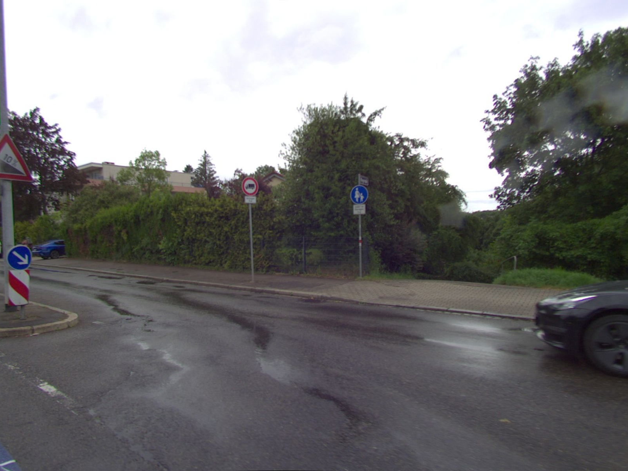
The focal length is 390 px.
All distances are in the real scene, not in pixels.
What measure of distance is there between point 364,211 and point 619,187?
44.9 feet

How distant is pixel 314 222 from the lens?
47.4 ft

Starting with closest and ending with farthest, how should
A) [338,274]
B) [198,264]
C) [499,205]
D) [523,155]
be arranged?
1. [338,274]
2. [198,264]
3. [523,155]
4. [499,205]

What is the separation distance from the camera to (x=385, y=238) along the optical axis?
1641cm

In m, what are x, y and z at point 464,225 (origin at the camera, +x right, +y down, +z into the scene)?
(10.76, -0.72, 28.95)

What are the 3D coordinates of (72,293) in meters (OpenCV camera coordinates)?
(-6.99, 1.63, 10.85)

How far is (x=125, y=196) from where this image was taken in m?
26.7

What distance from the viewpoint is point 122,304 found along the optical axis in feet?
68.6

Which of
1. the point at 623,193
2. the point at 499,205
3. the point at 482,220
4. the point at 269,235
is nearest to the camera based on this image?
the point at 269,235

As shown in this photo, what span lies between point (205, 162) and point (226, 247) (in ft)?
188

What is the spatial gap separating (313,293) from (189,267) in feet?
29.8

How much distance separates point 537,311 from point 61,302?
1054 centimetres

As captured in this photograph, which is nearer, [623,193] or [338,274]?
[338,274]

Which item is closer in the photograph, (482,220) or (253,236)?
(253,236)

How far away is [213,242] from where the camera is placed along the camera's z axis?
1621 cm

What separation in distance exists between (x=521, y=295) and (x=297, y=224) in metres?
8.71

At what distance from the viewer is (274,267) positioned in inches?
566

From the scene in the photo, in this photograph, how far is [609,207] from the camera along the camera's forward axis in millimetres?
20168

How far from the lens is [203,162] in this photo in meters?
70.0

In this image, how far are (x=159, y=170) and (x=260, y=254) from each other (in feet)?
113

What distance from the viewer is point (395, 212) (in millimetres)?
16133

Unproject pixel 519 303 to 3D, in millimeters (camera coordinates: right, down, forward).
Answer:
(4302, 1400, 8574)

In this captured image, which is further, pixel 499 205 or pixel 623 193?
pixel 499 205
